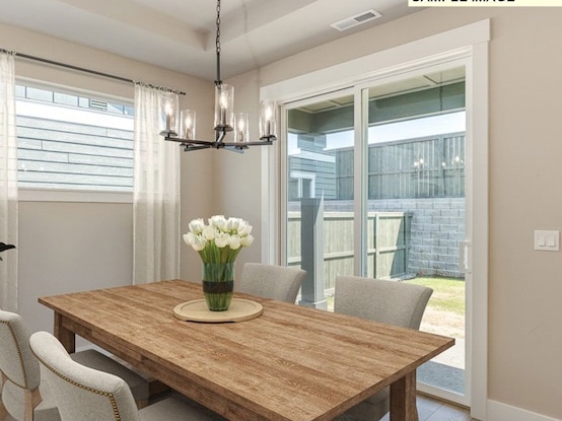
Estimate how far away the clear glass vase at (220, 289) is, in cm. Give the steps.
Edges: (218, 263), (218, 311)
Physical span ≈ 23.2 cm
Span in the image = 311 − 263 = 48 px
Focal length ≈ 410 px
Depth = focal length × physical span ÷ span in the image = 410 × 23.2 ÷ 48 = 198.2 cm
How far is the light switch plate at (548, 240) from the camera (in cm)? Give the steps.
Edges: (533, 240), (559, 240)
Physical span ≈ 14.4 cm
Span in the image = 559 − 533 = 26 px
Depth = focal length × physical span ÷ span in the image = 410 × 14.4 ÷ 26 = 227.1 cm
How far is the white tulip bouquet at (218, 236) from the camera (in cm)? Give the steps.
Edges: (183, 238), (253, 238)
Physical span ≈ 33.7 cm
Span in the image = 253 − 183 = 70 px
Depth = focal length × physical span ÷ span in the image = 410 × 33.7 ÷ 70 = 197.4 cm
